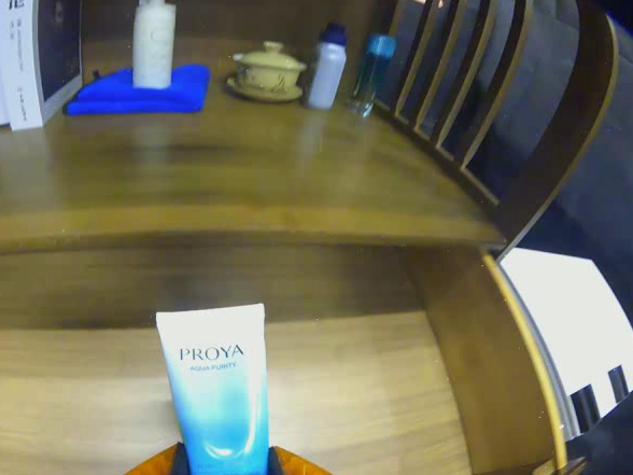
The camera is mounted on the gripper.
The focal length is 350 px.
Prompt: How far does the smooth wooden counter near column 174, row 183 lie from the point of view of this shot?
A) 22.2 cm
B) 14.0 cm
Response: A

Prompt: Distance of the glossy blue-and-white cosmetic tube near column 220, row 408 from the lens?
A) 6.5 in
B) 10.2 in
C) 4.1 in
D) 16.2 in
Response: C

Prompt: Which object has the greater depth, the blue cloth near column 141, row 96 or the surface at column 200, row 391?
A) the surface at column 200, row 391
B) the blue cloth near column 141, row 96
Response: B

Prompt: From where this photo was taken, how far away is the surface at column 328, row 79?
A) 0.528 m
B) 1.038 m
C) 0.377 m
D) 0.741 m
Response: C

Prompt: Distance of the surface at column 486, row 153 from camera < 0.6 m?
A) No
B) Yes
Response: B

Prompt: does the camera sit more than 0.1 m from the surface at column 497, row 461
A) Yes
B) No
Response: A

